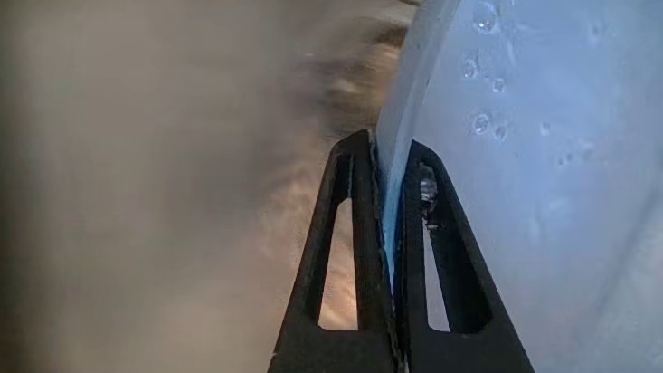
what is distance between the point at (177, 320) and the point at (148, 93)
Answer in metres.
0.142
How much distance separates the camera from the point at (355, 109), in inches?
15.6
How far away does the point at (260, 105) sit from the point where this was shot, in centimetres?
37.9
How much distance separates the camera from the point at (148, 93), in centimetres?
36.1
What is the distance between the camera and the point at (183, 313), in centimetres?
37.2
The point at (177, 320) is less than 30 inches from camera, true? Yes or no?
Yes
